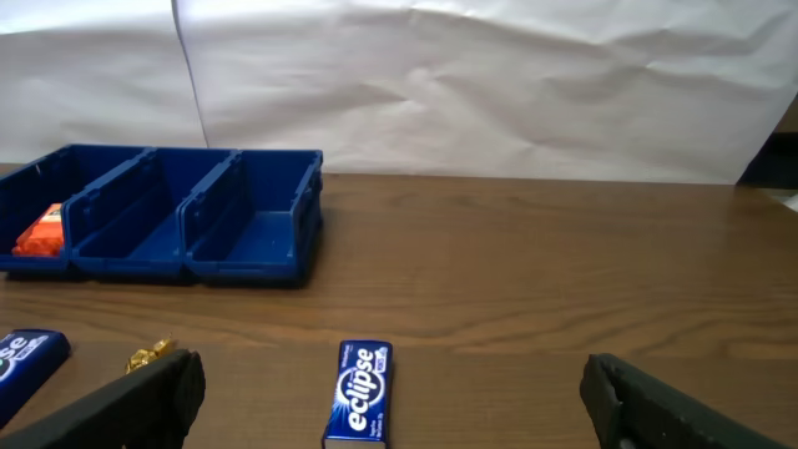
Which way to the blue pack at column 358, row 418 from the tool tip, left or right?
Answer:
Left
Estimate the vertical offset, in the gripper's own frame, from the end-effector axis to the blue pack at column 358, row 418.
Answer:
13.8 centimetres down
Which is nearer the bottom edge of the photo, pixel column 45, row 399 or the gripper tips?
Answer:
Pixel column 45, row 399
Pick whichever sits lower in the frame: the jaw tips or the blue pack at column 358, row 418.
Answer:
The blue pack at column 358, row 418
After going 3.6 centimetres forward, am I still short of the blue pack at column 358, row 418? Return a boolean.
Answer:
True
